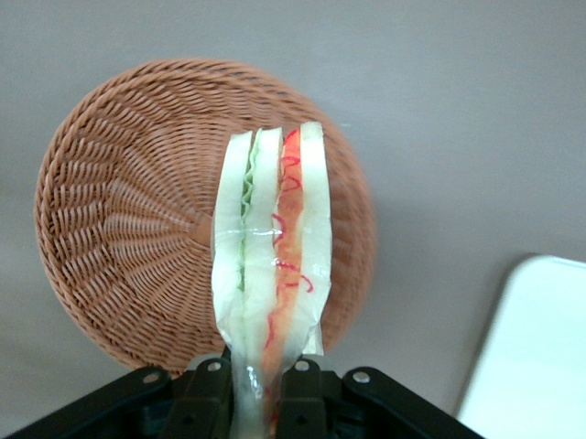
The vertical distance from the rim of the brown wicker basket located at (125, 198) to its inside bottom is 47 mm.
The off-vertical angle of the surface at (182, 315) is 84 degrees.
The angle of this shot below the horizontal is 78 degrees.
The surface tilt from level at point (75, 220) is 60 degrees.
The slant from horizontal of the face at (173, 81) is 63 degrees.
